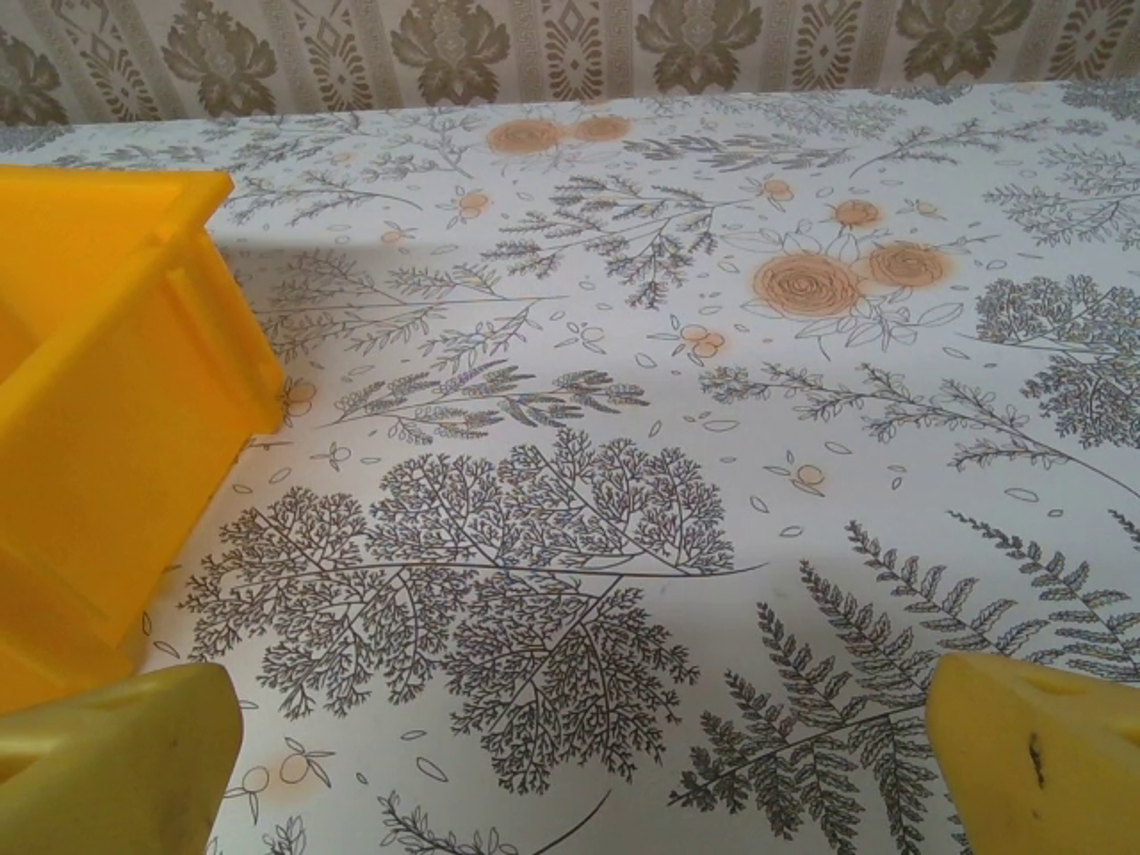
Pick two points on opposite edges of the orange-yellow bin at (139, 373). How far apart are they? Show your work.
Actual size ≈ 12.7 cm
Opposite edges: (140, 173), (140, 615)
Size in pixels = 615 − 173 = 442 px
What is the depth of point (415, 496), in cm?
21.5
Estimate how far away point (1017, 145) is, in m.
0.32
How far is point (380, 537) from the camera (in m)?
0.21
